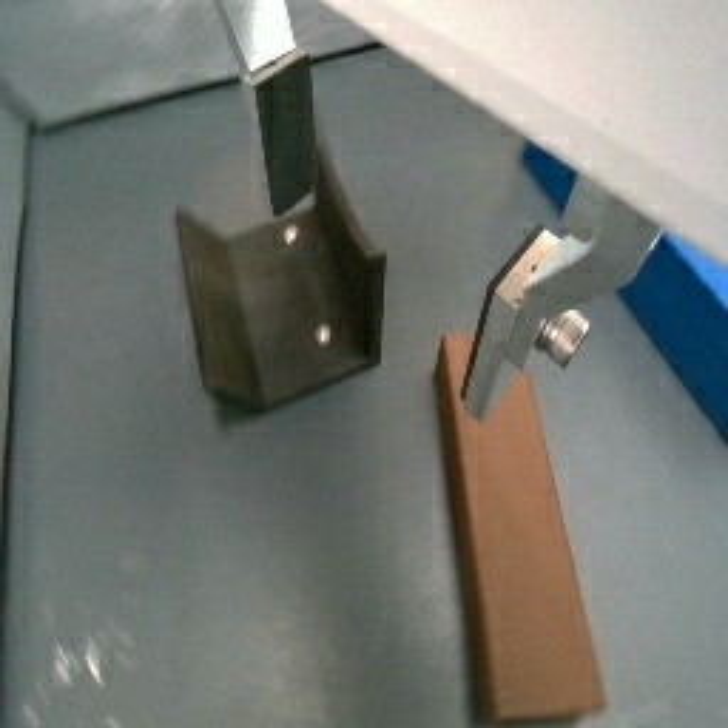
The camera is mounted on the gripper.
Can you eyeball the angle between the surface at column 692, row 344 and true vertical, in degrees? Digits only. 1
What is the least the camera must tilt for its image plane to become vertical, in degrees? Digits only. 55
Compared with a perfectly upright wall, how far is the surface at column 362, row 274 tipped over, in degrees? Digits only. 1
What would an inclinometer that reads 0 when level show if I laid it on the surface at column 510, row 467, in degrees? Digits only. 0
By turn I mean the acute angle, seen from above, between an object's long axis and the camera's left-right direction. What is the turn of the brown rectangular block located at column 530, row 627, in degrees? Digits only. 87
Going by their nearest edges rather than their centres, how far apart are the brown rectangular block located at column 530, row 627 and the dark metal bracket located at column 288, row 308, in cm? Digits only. 3.4
